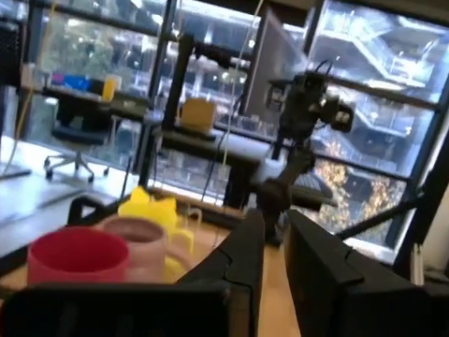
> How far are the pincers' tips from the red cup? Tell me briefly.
approx 248 mm
